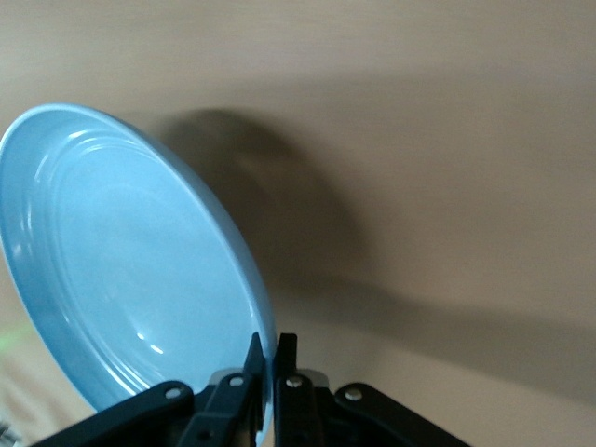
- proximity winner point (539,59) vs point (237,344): Point (539,59).
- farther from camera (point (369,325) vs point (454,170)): Point (369,325).
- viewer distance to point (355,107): 0.14 m.
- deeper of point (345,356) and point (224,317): Point (345,356).
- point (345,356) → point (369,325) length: 0.03 m.
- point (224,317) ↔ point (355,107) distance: 0.11 m.
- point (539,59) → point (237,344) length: 0.16 m.
